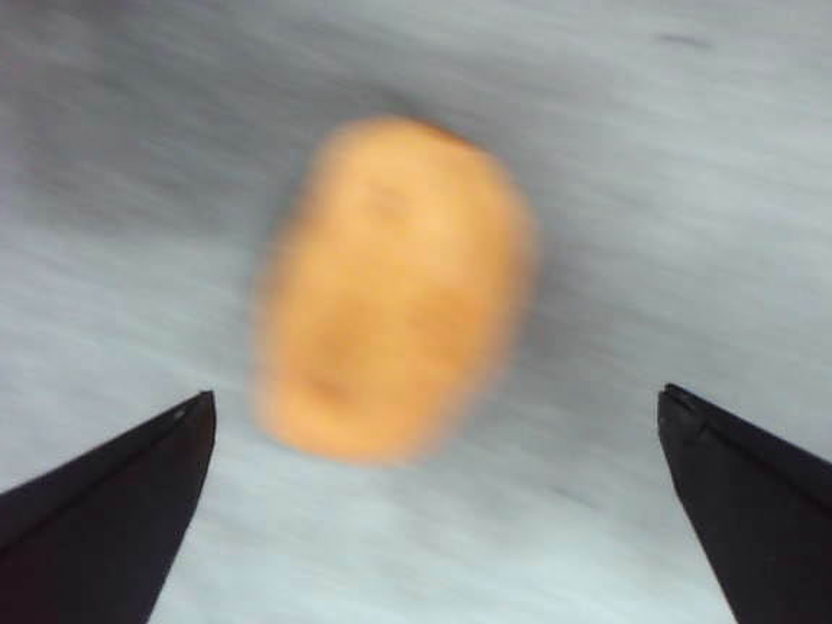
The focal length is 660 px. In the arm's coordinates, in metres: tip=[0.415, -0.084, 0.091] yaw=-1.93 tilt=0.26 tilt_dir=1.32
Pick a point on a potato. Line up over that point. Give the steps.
Potato: at (394, 284)
Spot straight below the gripper: (476, 328)
Error right in the picture ≈ -0.019 m
Error up in the picture ≈ 0.012 m
Picture right, in the arm's axes = (cos(yaw), sin(yaw)) = (cos(-1.93), sin(-1.93)) = (-0.352, -0.936)
Picture up, in the arm's axes = (-sin(yaw), cos(yaw)) = (0.936, -0.352)
Move = error right × picture right + error up × picture up = -0.019 × (-0.352, -0.936) + 0.012 × (0.936, -0.352) = (0.018, 0.014) m
New position = tip + move = (0.415, -0.084) + (0.018, 0.014) = (0.433, -0.070) m
Distance to move = √(0.018² + 0.014²) = 0.023 m
Lined up already (within 0.02 m)? 0.023 ≥ 0.02, so no
